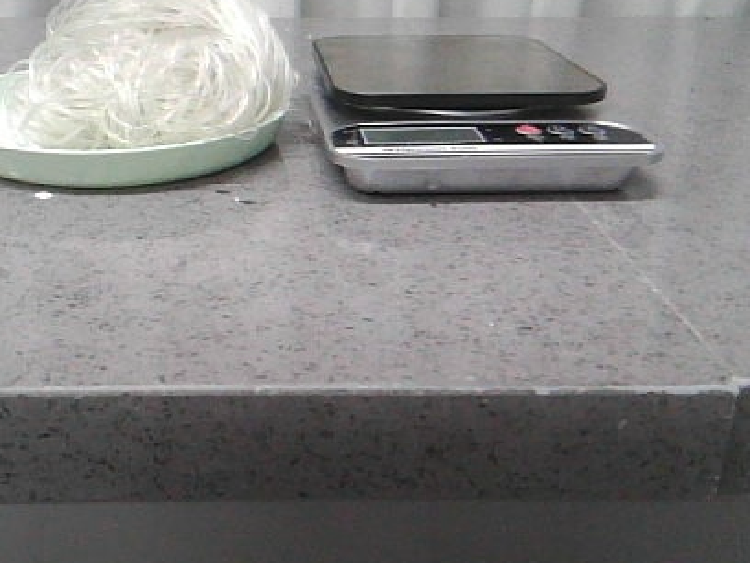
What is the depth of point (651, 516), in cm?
30.0
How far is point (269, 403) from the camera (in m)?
0.261
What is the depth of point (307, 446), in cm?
26.6
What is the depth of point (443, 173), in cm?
38.3
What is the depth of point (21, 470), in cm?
26.8
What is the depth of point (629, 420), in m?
0.263
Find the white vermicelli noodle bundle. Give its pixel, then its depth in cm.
(171, 54), 41.4 cm
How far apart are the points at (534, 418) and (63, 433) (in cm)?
13.7
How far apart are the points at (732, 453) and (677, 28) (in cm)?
69.2
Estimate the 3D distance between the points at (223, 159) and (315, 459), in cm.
19.0
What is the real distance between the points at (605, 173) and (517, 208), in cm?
4.0
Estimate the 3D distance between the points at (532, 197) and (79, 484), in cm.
23.4
